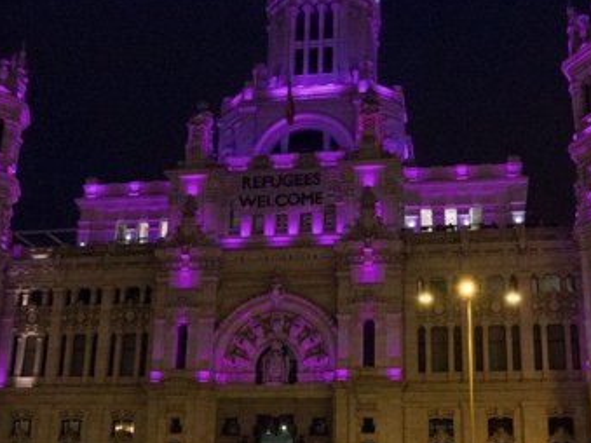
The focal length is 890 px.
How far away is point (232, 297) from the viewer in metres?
72.7

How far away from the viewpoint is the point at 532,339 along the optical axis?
2648 inches

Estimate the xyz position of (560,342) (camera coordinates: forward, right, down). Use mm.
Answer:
(66949, 20197, 9243)

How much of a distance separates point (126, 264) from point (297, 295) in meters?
15.7

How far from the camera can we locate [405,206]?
255 feet

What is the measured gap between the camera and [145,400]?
71.9 metres

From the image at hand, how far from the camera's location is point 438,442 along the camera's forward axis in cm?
6588

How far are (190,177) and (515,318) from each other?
29.3 metres

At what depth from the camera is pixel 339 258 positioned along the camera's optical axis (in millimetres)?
70495

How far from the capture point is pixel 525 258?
69.0m

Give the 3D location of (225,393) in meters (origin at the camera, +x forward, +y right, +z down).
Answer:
(70.17, -5.52, 13.63)

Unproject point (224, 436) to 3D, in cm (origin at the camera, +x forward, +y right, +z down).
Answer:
(6986, -564, 1703)

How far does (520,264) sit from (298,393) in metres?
20.1

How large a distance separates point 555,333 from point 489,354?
5269 millimetres

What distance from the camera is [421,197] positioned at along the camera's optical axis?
78293mm

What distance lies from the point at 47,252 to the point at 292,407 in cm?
2595

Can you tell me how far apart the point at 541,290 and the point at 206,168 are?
1157 inches

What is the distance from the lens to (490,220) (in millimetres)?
75881
